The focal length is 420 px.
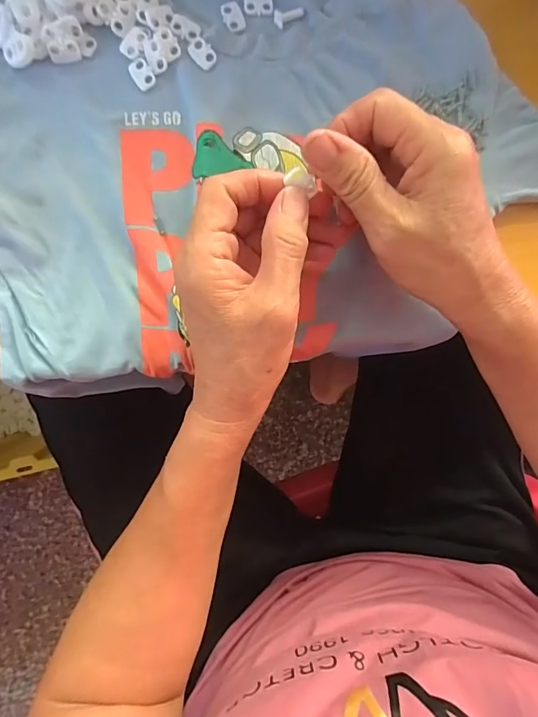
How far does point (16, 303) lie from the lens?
0.26m

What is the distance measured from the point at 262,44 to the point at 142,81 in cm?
8.1

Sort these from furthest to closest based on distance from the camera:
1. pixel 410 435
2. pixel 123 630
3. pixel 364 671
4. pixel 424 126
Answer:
pixel 410 435 > pixel 123 630 > pixel 364 671 > pixel 424 126

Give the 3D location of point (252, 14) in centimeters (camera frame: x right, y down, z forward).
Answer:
(-1.1, -22.3, 27.3)

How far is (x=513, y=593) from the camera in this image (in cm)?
36.3

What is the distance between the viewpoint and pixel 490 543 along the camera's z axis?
37.5 centimetres

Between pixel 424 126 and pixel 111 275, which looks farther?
pixel 111 275

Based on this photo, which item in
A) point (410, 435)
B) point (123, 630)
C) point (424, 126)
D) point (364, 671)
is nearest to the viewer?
point (424, 126)

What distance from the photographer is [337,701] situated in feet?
0.71

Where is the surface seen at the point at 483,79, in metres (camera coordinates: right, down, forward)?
(0.140, -0.183, 0.275)

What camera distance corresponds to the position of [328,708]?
0.21 meters

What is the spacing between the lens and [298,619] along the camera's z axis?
32.0 centimetres

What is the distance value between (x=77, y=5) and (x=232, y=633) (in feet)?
1.51

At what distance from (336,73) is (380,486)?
342 mm

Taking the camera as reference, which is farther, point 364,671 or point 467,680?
point 364,671

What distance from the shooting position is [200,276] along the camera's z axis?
0.20 m

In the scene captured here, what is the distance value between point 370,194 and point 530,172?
15.3 cm

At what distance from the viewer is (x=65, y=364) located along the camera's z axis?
0.872 feet

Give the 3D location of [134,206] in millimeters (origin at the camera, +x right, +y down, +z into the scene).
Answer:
(-85, -96, 267)

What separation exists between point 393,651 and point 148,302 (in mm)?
251

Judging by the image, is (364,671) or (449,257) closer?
(449,257)

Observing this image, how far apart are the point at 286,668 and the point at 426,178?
0.28m

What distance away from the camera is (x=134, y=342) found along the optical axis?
266mm
